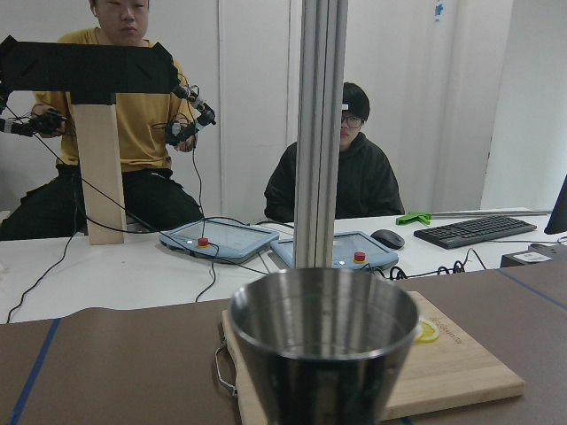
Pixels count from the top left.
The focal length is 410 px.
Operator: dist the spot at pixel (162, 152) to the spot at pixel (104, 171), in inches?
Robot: ~19.9 in.
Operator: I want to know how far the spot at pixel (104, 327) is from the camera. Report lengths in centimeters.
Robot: ~59.4 cm.
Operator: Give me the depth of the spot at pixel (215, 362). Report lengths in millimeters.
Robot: ~525 mm.
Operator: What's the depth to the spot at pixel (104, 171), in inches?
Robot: ~45.1 in.
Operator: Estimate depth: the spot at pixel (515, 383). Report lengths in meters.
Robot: ~0.476 m.
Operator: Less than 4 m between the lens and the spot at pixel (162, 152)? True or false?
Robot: True.
